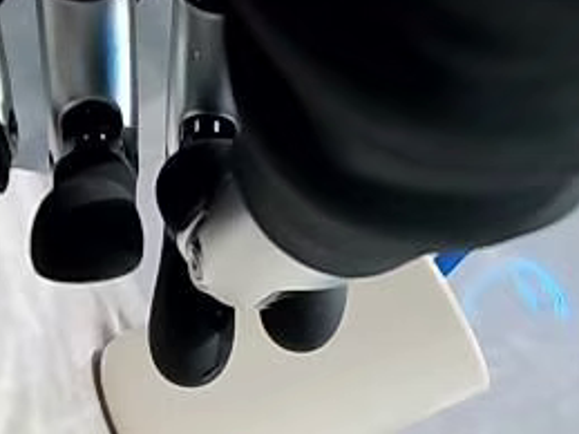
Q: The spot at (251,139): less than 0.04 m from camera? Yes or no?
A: no
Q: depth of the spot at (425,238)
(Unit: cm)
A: roughly 7.3 cm
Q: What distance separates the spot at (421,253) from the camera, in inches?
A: roughly 3.1 in
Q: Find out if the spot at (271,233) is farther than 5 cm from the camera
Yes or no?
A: yes
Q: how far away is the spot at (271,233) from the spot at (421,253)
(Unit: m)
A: roughly 0.018 m
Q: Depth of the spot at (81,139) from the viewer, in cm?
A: roughly 14.5 cm
